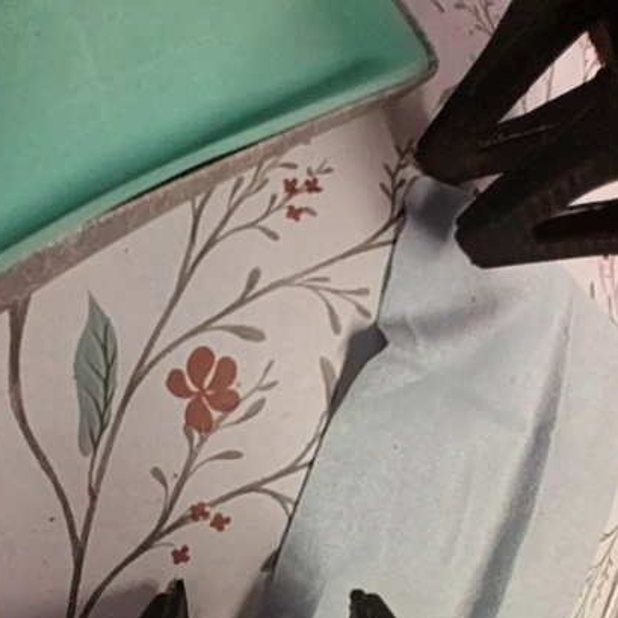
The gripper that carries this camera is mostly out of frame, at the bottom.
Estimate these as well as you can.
To be in line with the light blue cloth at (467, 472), the fingertips should slide 53 millimeters right.
In camera coordinates, the light blue cloth has a depth of 127 millimeters.
In the wrist camera image, the vertical offset of the light blue cloth from the gripper's pointing line is 5 millimeters up.
